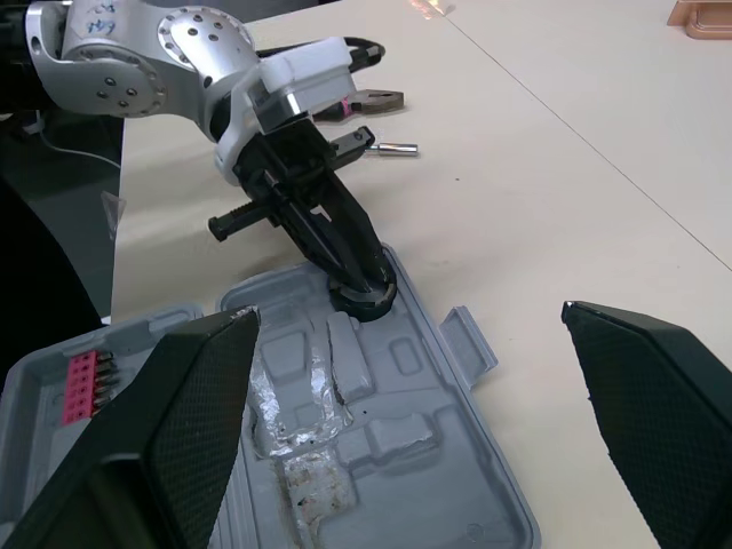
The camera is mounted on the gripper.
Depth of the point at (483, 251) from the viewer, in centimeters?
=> 31.6 centimeters
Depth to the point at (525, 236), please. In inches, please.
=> 12.6 inches
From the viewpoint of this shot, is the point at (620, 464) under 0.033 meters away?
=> no
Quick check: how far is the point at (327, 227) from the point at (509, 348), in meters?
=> 0.130 meters
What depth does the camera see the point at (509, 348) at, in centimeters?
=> 26.8 centimeters
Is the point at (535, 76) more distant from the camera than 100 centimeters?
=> no
